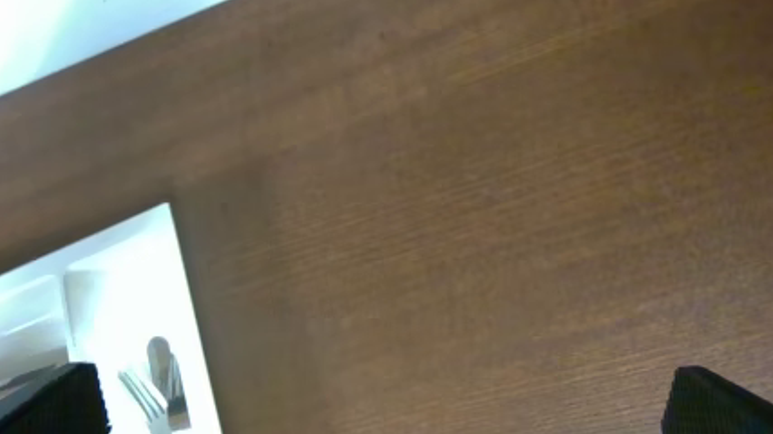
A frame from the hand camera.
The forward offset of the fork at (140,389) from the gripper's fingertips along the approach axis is 23.8 cm.
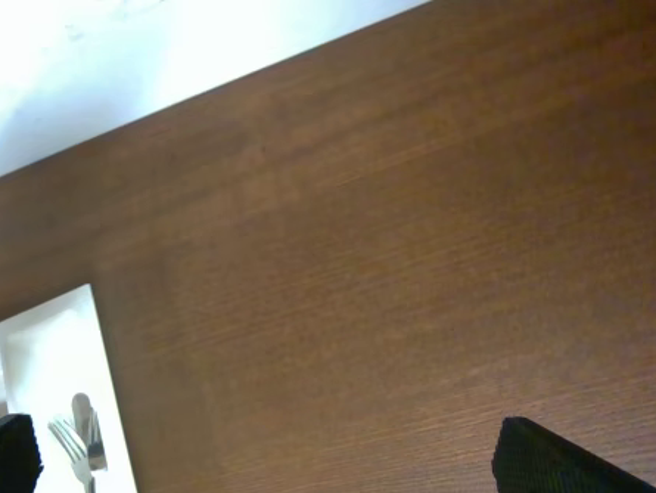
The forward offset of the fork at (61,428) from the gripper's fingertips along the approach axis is 24.4 cm.
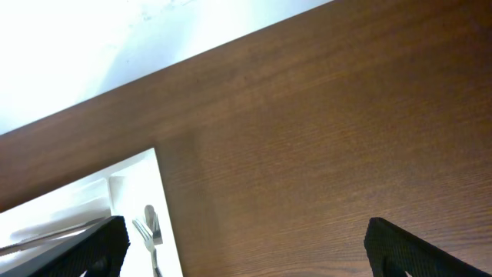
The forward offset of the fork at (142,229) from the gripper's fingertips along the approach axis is 23.6 cm.
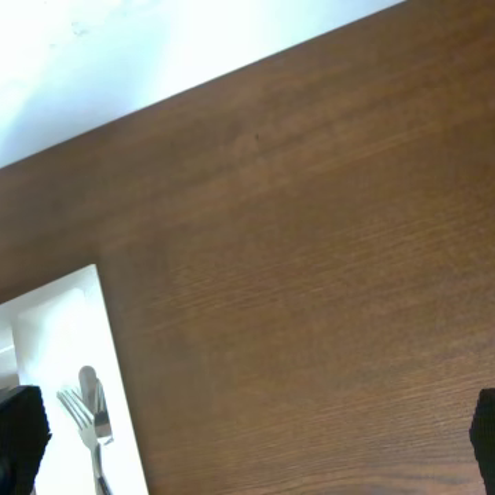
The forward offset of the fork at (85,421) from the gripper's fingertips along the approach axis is 22.9 cm.
